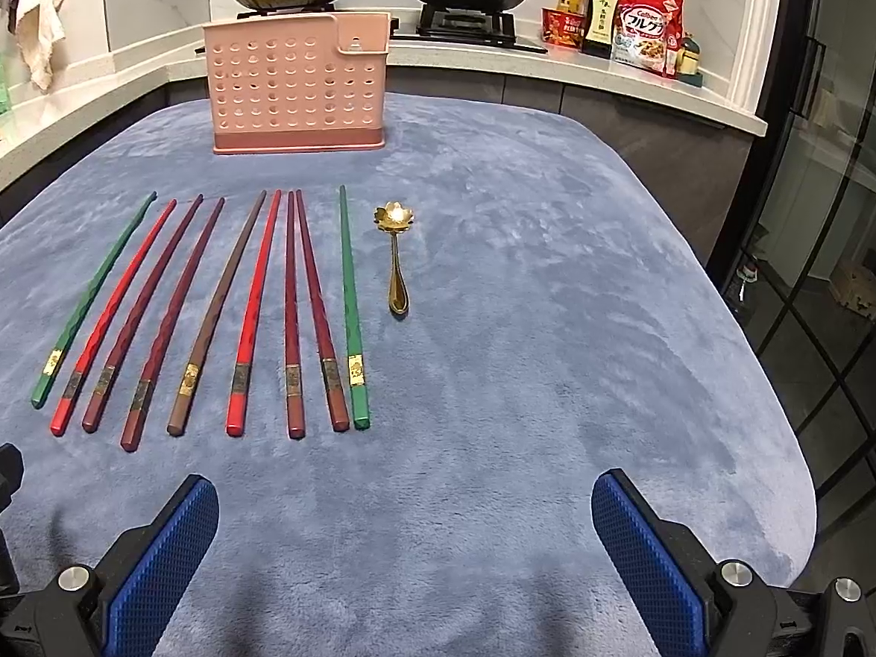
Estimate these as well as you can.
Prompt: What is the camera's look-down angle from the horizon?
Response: 42 deg

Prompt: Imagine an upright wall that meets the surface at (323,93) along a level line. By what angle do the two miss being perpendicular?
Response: 89 deg

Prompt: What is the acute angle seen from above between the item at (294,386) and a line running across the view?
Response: 76 deg

